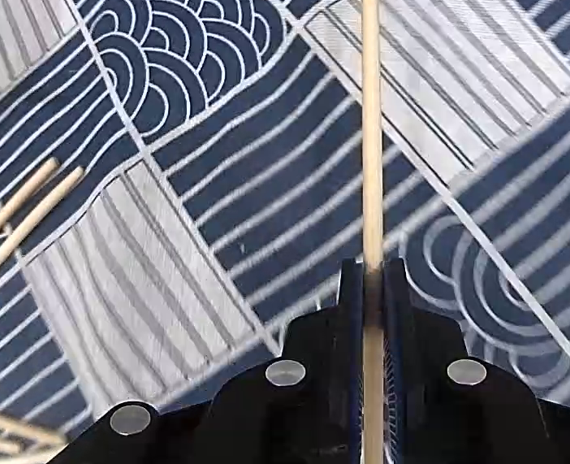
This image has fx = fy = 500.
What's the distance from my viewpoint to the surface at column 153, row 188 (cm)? 14.8 cm
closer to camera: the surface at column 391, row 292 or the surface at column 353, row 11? the surface at column 391, row 292
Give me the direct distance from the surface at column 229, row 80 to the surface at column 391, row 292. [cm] 8.2 cm
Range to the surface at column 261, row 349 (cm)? 13.6 cm
